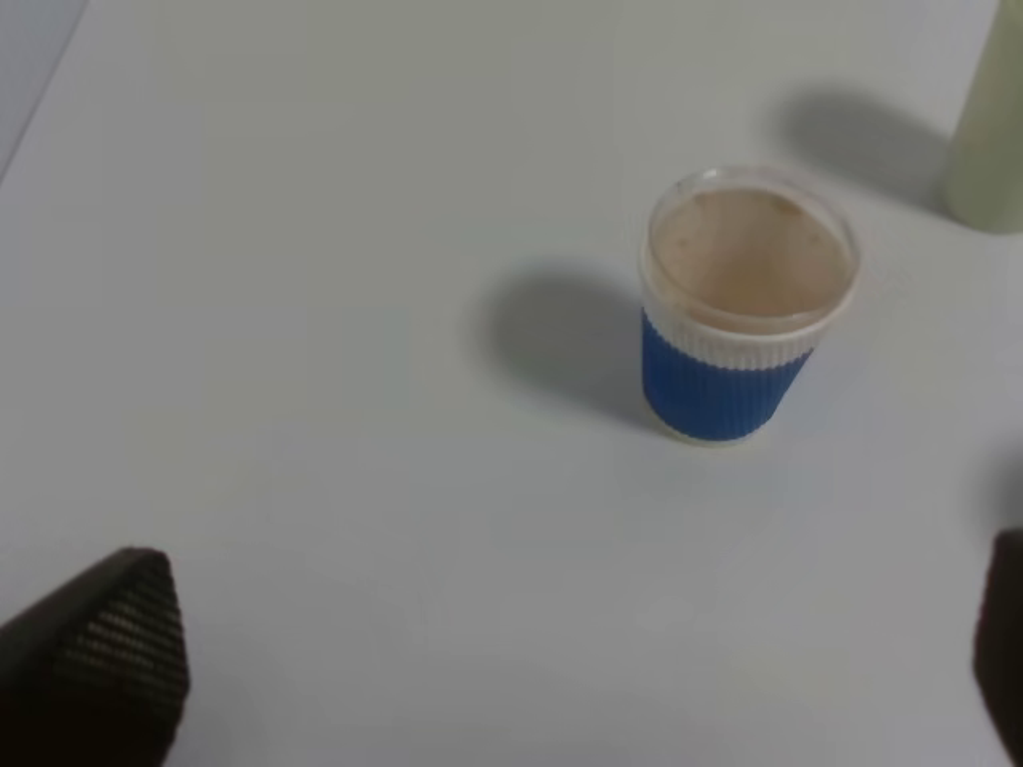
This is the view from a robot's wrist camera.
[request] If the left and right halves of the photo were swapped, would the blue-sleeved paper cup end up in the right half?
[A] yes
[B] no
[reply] B
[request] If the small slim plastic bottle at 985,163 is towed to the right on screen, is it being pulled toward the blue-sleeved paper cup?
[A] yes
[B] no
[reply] B
